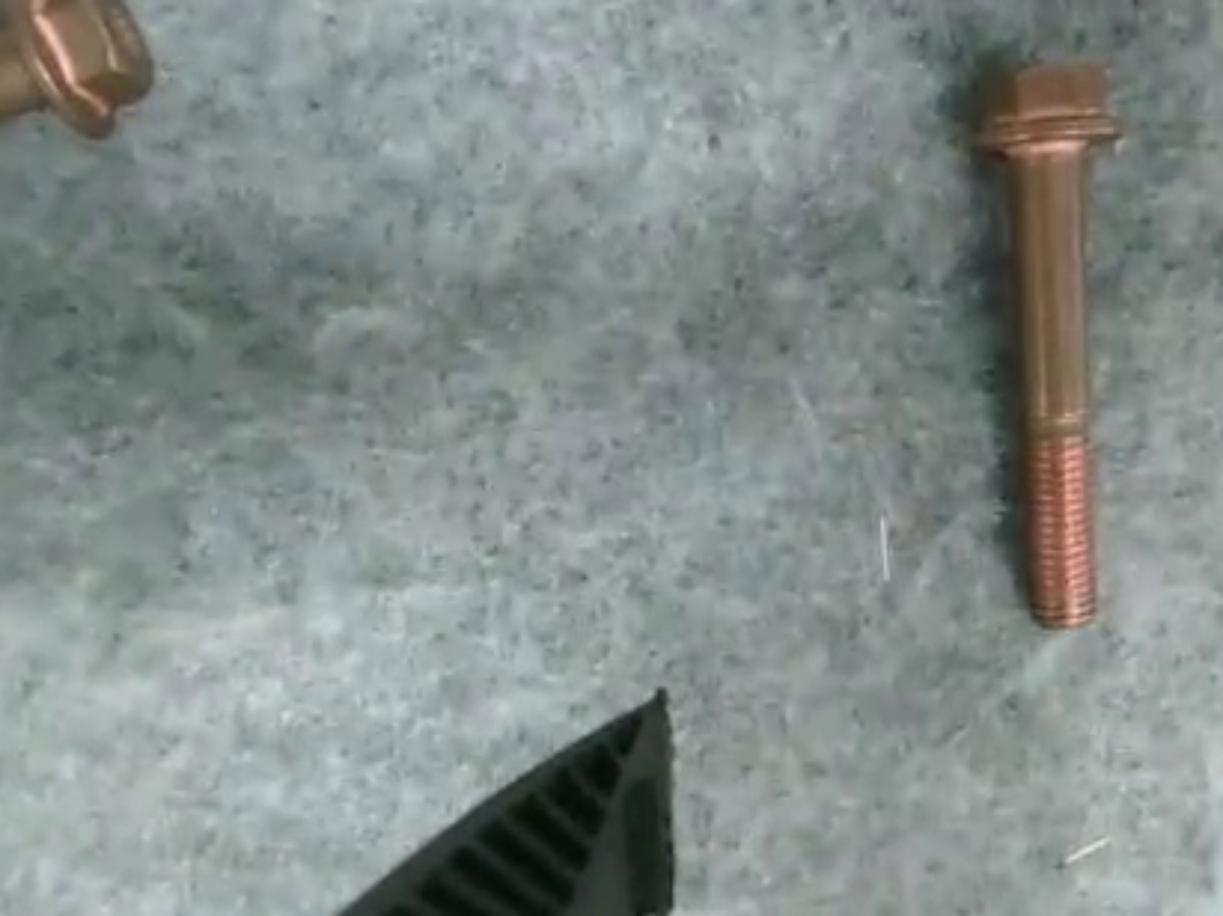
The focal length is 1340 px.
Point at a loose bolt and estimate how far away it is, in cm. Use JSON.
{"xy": [1054, 340], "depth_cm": 18.1}
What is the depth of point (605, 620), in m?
0.185
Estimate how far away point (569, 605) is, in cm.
18.4
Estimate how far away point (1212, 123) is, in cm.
18.7
